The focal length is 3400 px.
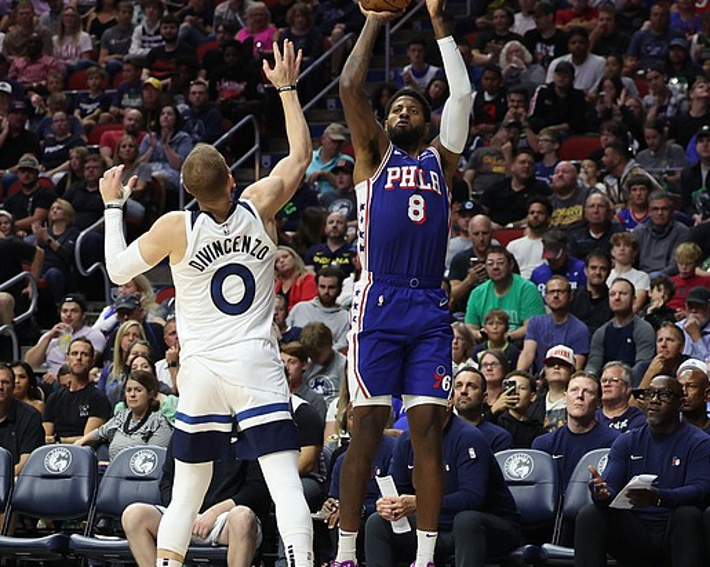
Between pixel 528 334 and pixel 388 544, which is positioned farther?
pixel 528 334

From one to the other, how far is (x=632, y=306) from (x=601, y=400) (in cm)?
267

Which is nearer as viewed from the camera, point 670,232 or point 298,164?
point 298,164

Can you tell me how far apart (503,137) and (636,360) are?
700 cm

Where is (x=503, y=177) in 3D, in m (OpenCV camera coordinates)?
(1.26, -0.89, 28.69)

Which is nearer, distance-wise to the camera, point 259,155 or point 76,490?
point 76,490

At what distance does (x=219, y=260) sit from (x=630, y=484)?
388cm

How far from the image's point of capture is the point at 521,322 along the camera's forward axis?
24.5 m

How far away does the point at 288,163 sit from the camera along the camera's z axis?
1357cm

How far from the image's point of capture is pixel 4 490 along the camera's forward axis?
68.6 ft

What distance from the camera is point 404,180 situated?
47.0 ft

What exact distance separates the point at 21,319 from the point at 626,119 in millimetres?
5379

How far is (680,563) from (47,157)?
1847cm

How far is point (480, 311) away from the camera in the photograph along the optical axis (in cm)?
2459

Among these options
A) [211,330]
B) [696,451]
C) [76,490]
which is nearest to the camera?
[211,330]

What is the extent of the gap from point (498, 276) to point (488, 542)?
7.39 meters

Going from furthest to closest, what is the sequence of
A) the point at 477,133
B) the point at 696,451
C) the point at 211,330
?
the point at 477,133
the point at 696,451
the point at 211,330

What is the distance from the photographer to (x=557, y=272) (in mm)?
24960

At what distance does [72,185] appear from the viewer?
32.1 m

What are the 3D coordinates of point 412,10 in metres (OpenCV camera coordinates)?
(0.60, -2.83, 35.36)

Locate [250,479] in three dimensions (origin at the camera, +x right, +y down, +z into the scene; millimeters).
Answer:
(-585, 1094, 19007)

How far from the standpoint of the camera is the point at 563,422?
20307mm

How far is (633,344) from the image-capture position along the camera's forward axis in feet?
73.8
